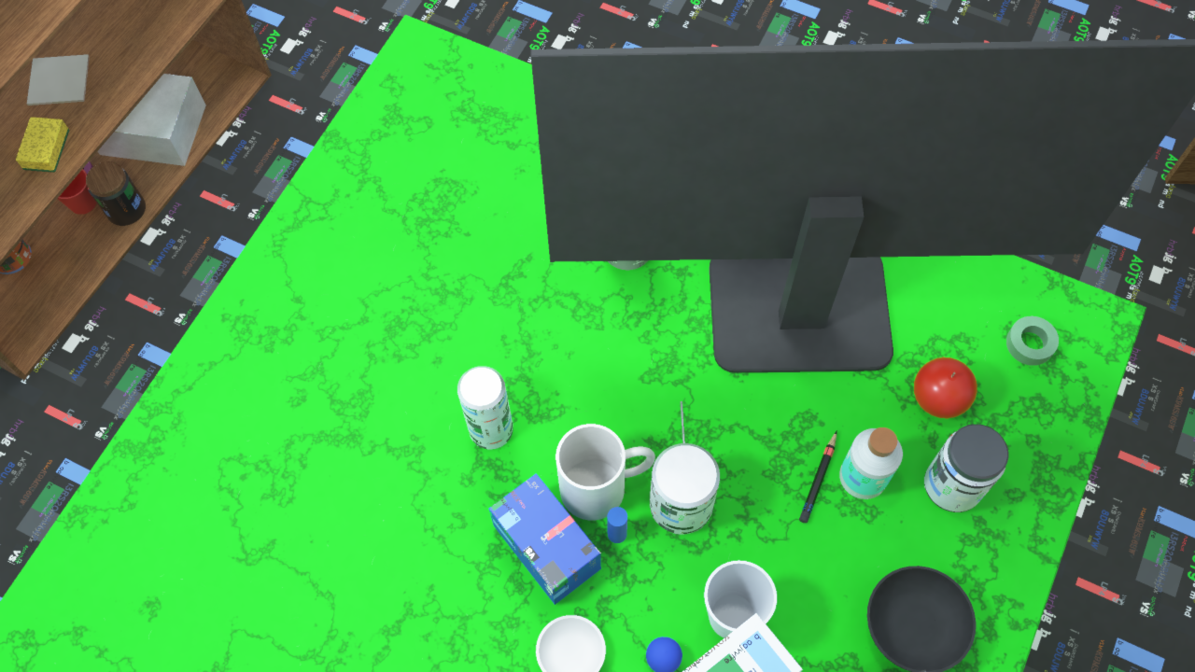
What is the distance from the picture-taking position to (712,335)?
5.117 feet

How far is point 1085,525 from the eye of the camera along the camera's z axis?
226.6 centimetres

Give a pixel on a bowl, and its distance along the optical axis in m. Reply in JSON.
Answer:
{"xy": [920, 619], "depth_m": 1.408}

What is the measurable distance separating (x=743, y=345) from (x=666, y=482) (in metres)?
0.254

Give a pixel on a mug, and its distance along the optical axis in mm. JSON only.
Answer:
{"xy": [595, 467], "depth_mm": 1488}

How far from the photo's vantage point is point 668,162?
49.67 inches

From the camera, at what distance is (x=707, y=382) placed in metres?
1.537

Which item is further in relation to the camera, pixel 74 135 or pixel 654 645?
pixel 74 135

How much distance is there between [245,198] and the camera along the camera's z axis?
2578mm

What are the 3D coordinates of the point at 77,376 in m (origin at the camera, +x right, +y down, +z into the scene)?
(-0.997, 0.078, 2.412)

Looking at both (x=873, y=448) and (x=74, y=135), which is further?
(x=74, y=135)

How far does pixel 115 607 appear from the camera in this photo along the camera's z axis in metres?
1.427

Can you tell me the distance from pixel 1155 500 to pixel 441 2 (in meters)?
1.782

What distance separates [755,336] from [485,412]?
36.7 centimetres

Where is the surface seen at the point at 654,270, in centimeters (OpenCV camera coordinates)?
(7.3, -8.4, 160.4)

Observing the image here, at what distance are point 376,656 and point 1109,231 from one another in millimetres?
1788

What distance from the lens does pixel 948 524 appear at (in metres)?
1.458

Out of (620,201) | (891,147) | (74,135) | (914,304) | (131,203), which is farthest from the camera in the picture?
(131,203)

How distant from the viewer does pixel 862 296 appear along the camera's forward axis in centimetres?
157.4
